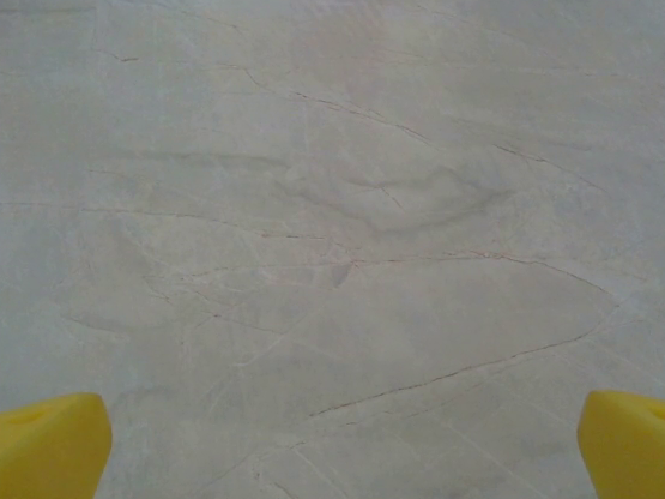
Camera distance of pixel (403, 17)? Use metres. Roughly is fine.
From the lens, pixel (403, 17) is about 0.29 m away.

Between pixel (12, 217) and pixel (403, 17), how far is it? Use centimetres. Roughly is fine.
Taking depth into account, pixel (403, 17) and pixel (12, 217) are 24 cm apart.

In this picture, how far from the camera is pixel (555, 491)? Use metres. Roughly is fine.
From where the picture was taken, pixel (555, 491) is about 0.14 m away.

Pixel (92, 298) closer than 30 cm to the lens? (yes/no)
yes

